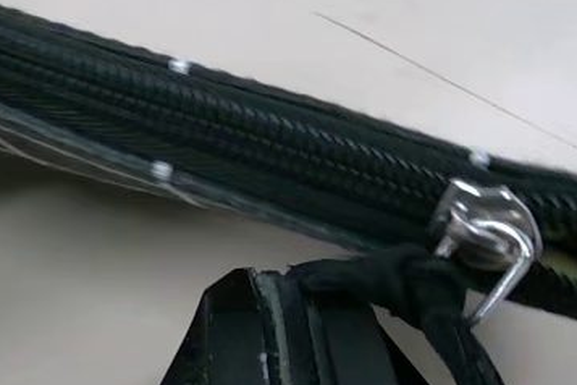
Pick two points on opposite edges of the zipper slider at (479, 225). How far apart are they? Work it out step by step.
Actual span ≈ 1.5 cm
Edges: (457, 179), (510, 290)
Span in pixels = √((510 − 457)² + (290 − 179)²) = 123 px
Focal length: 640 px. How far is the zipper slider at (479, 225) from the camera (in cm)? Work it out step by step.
Distance = focal length × actual span ÷ span in pixels = 640 × 1.5 ÷ 123 = 7.8 cm
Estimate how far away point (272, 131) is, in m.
0.082
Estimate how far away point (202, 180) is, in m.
0.087
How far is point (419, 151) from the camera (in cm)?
8.3
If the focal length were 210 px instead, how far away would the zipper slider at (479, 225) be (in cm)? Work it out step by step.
Distance = focal length × actual span ÷ span in pixels = 210 × 1.5 ÷ 123 = 2.6 cm
